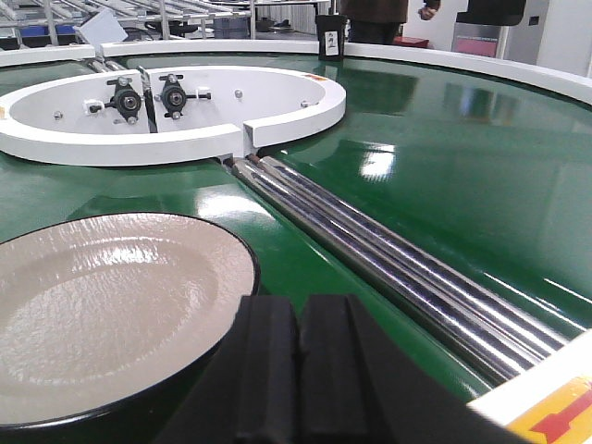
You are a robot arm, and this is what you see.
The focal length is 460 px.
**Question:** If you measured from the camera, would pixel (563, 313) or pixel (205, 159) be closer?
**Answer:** pixel (563, 313)

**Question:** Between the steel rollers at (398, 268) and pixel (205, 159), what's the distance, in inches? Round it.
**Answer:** 14

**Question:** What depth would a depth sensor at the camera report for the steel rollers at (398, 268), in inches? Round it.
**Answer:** 16

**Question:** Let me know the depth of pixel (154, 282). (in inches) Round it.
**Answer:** 14

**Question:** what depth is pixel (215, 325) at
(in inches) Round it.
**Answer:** 11

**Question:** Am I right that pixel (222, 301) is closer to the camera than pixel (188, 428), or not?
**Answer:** No

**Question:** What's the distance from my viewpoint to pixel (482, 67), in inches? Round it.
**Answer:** 48

